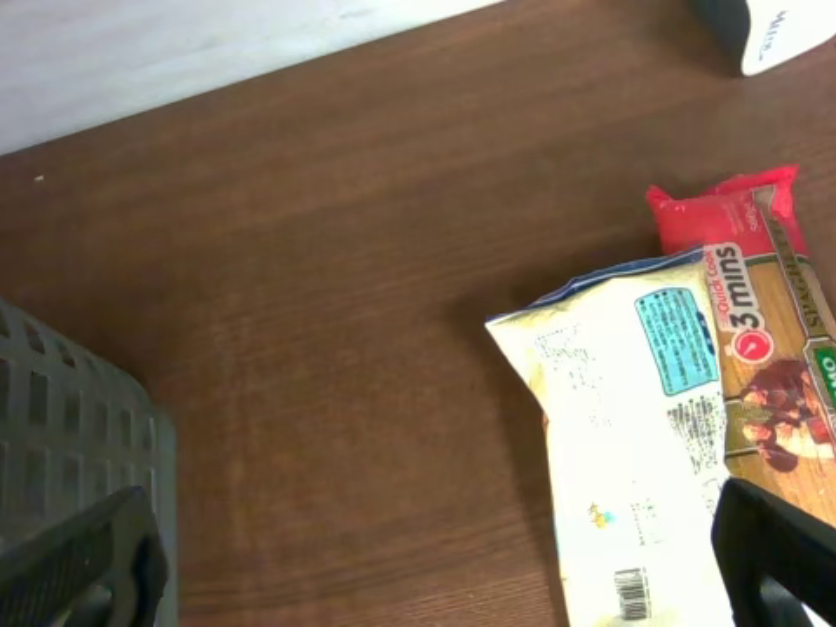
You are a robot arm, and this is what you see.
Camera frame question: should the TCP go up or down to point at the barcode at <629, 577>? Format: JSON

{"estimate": "down"}

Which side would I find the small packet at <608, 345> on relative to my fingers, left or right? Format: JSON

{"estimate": "right"}

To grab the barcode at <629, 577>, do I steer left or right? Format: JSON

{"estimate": "right"}

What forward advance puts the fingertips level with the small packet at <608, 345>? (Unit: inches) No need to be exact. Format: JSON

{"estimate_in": 8}

